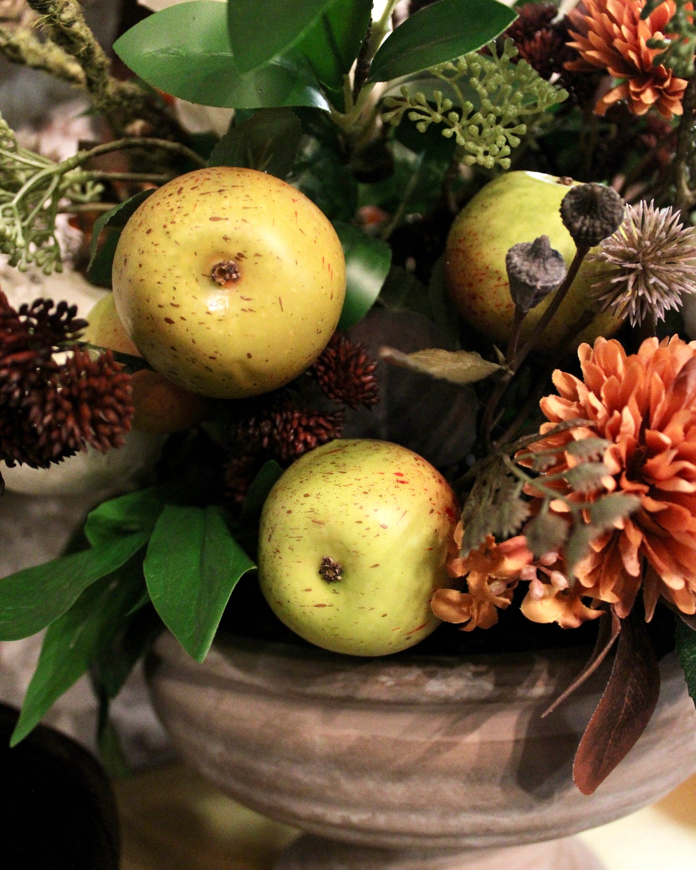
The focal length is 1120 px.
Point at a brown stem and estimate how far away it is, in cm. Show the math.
Location: (552, 306)
Opposite edges: (514, 370), (587, 246)
Span in pixels = √((587 - 514)² + (370 - 246)²) = 144 px
True span ≈ 4.6 cm
Distance from the camera = focal length × true span / span in pixels = 1120 × 4.6 / 144 = 35.8 cm
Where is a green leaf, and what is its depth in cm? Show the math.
Location: (78, 642)
Opposite edges: (10, 743), (141, 543)
Span in pixels = √((141 - 10)² + (743 - 543)²) = 239 px
True span ≈ 9.5 cm
Distance from the camera = focal length × true span / span in pixels = 1120 × 9.5 / 239 = 44.5 cm
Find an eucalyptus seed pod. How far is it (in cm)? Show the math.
Location: (533, 272)
Opposite edges: (522, 311), (545, 236)
Span in pixels = √((545 - 522)² + (311 - 236)²) = 78 px
True span ≈ 2.4 cm
Distance from the camera = focal length × true span / span in pixels = 1120 × 2.4 / 78 = 34.5 cm
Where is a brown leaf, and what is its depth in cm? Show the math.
Location: (619, 706)
Opposite edges: (588, 793), (644, 621)
Span in pixels = √((644 - 588)² + (793 - 621)²) = 181 px
True span ≈ 5.8 cm
Distance from the camera = focal length × true span / span in pixels = 1120 × 5.8 / 181 = 35.9 cm
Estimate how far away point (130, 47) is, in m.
0.38
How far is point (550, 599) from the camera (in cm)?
34.7
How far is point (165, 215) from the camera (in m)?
0.35
